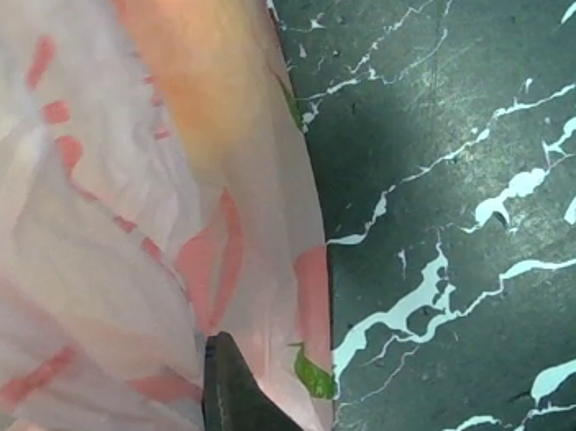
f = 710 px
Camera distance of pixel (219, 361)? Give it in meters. 0.121 meters
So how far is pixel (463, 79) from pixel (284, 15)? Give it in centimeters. 6.9 centimeters
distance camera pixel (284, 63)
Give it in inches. 10.6 inches
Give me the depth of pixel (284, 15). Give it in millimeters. 272 millimeters
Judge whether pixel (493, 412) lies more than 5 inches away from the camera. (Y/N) Y
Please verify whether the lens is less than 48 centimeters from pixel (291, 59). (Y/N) Y
